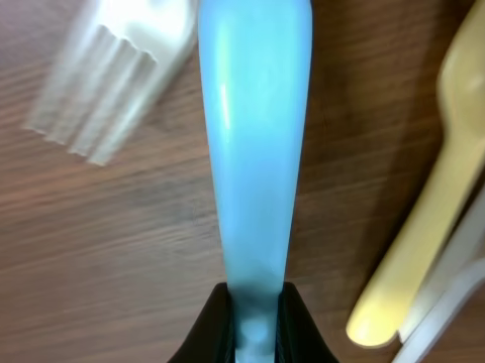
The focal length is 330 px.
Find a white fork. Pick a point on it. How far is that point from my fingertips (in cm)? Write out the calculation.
Where the fingertips would meet: pixel (254, 298), depth ≈ 9.5 cm
White fork: pixel (130, 41), depth ≈ 9.4 cm
Forward = object depth - fingertip depth = 9.4 - 9.5 = -0.1 cm
Right of the fingertips ≈ -3.5 cm
Down from the fingertips ≈ -7.4 cm
Total distance = √(forward² + right² + down²) = √((-0.1)² + (-3.5)² + (-7.4)²) = 8.2 cm
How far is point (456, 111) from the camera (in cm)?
9.6
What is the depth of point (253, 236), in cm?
8.2
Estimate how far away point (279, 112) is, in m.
0.07
